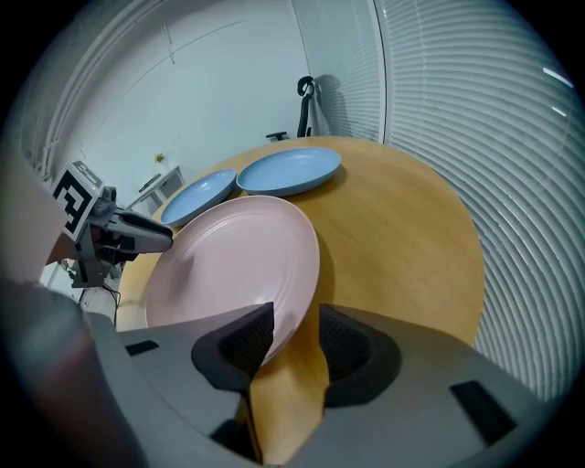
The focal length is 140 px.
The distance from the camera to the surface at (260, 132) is 57.9 inches.
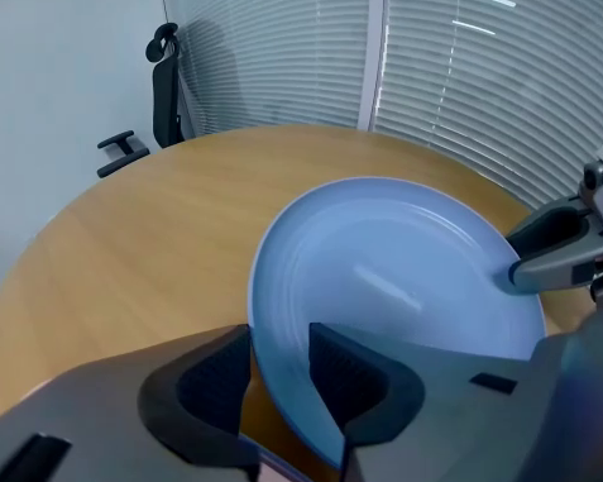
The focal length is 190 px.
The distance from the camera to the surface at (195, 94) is 33.6 inches.
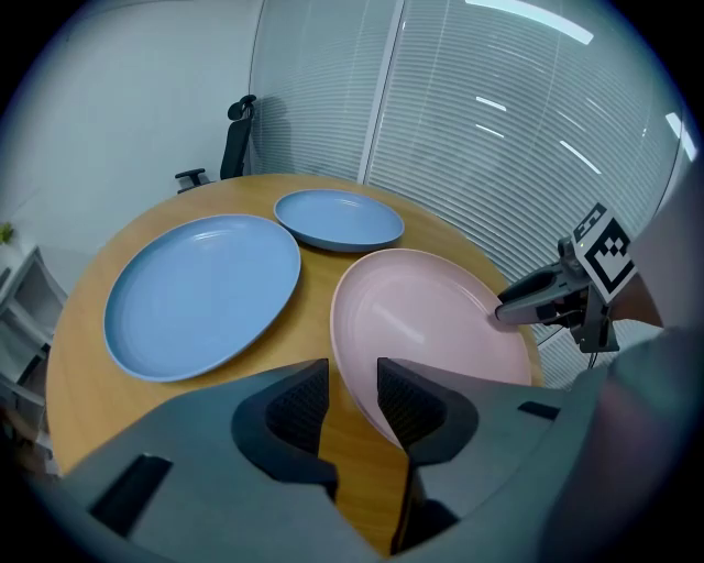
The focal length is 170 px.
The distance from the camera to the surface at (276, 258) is 7.8 inches.
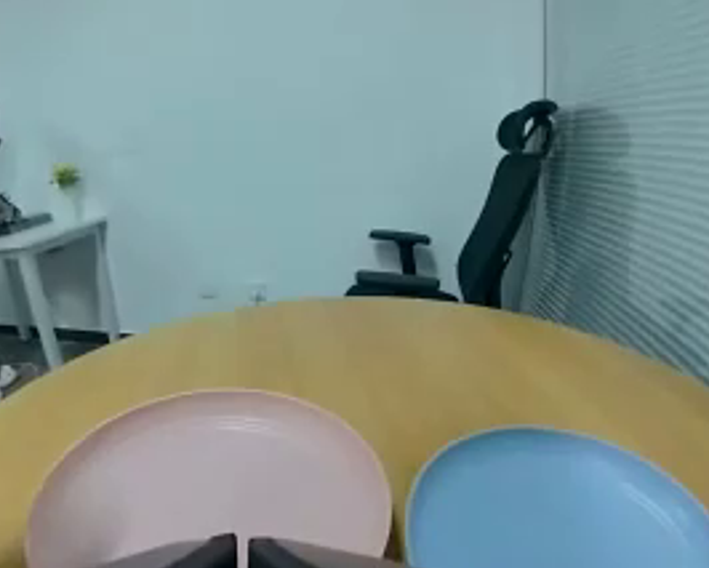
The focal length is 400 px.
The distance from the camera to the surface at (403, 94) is 65.9 inches.
